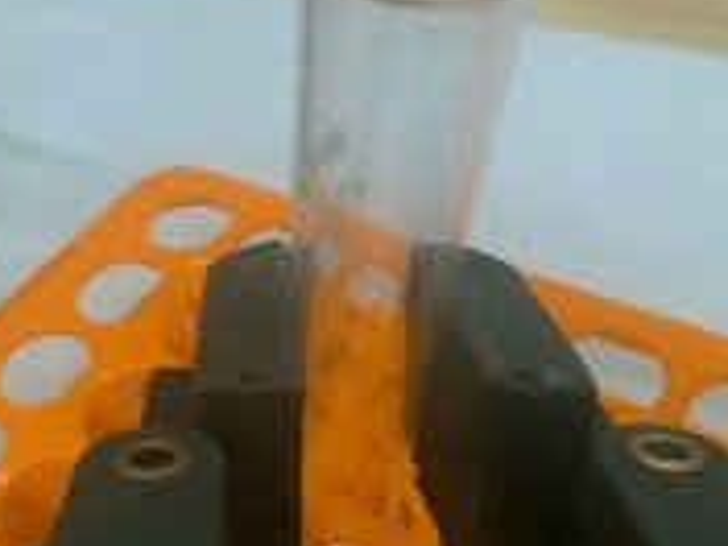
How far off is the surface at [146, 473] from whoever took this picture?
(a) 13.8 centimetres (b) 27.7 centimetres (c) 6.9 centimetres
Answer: c
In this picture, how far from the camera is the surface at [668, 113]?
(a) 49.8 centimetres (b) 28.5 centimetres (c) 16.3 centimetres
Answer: b
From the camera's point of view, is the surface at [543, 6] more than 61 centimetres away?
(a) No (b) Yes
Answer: a
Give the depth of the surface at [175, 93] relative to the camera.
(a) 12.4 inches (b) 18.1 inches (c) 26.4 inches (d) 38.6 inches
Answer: a
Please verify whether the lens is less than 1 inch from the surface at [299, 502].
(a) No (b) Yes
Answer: a
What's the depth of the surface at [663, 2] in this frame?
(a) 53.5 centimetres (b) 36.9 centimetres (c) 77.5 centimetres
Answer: b
